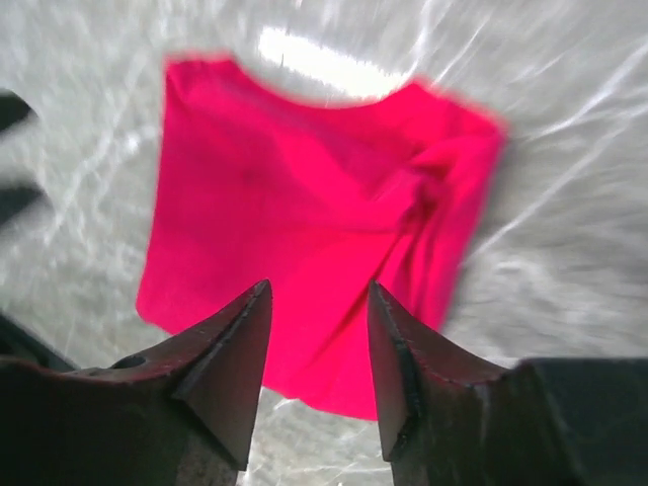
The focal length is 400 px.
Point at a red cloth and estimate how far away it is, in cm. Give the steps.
Pixel: (228, 222)
Edges: (297, 397), (334, 109)
Apparent span = √((334 − 297)² + (397 − 109)²) = 290 px
Real span ≈ 21.1 cm
Depth = focal length × real span / apparent span = 400 × 21.1 / 290 = 29.1 cm
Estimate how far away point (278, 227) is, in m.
0.284
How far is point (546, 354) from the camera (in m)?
0.258
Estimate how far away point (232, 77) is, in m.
0.292
